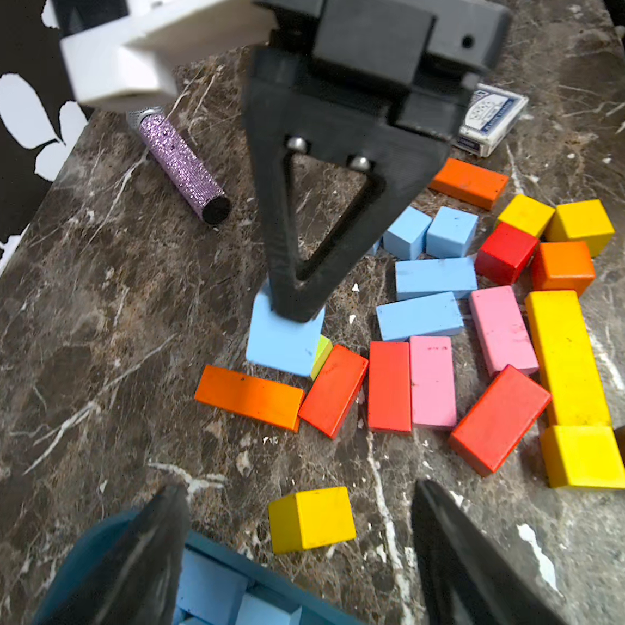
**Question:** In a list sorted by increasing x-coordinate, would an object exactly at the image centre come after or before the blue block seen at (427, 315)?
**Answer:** before

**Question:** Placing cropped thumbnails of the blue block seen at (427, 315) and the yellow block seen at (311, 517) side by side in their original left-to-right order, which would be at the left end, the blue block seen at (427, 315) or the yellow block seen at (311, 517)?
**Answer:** the yellow block

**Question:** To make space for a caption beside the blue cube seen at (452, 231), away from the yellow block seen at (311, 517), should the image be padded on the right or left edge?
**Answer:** right

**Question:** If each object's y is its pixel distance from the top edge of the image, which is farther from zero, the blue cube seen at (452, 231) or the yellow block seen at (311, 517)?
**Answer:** the yellow block

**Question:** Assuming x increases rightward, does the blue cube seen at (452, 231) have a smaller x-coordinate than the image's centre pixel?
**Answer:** no

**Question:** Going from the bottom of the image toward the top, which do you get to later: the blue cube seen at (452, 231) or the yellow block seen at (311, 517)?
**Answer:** the blue cube

